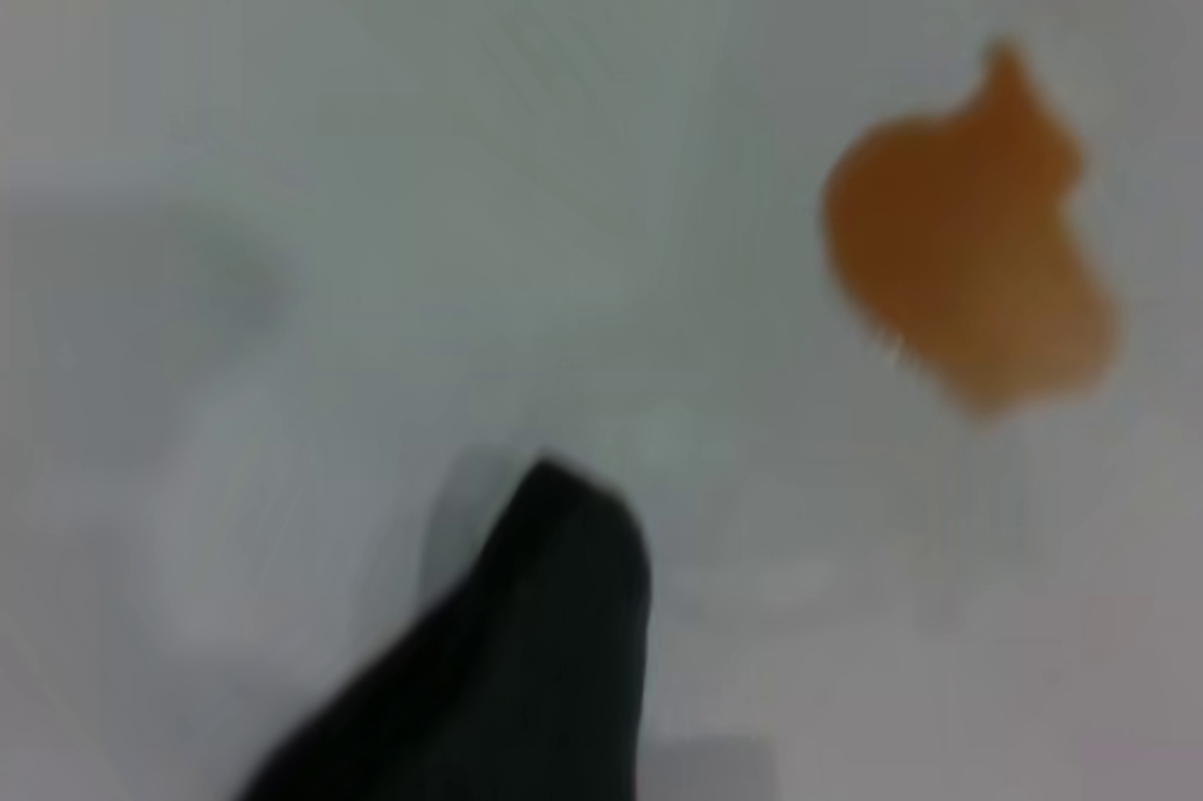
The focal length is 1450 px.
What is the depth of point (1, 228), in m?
0.261
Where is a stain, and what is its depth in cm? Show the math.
Pixel: (972, 252)
Edges: (898, 118), (1072, 390)
Span in pixels = √((1072 − 898)² + (390 − 118)²) = 323 px
Actual span ≈ 6.5 cm
Distance from the camera = focal length × actual span ÷ span in pixels = 1450 × 6.5 ÷ 323 = 29.2 cm
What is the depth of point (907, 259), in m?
0.293
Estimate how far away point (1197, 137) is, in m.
0.314
